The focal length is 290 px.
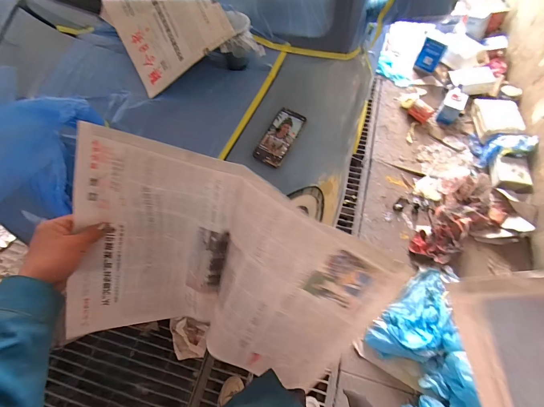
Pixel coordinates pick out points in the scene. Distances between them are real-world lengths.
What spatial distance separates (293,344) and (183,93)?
2.125 ft

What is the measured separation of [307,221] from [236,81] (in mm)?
548

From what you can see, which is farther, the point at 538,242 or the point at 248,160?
the point at 538,242

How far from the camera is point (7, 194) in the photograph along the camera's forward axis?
0.699 metres

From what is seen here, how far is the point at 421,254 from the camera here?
1.544m

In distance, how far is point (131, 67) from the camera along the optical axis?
0.784 meters

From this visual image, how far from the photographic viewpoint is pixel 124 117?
2.384ft

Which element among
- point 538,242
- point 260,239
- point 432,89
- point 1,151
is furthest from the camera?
point 432,89

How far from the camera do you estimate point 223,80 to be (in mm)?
785

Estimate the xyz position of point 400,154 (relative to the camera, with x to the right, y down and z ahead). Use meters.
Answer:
(0.839, -0.317, 1.894)

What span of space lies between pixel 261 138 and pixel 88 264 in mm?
462

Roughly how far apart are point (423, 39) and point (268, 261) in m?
2.683

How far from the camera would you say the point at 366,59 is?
0.938 m

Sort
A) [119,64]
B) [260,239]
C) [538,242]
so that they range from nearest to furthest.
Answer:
[260,239] → [119,64] → [538,242]

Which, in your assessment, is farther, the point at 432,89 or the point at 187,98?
the point at 432,89

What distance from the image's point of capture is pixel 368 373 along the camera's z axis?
129.9 cm

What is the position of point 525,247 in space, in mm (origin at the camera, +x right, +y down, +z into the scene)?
(1314, 230, 1508)

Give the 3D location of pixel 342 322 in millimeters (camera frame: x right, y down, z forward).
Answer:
(104, 176, 431)

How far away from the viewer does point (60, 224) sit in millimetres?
456

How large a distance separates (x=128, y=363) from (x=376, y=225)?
4.775ft

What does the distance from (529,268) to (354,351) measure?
101.4 centimetres

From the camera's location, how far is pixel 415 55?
2.335 meters

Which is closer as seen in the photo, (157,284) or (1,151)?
(157,284)
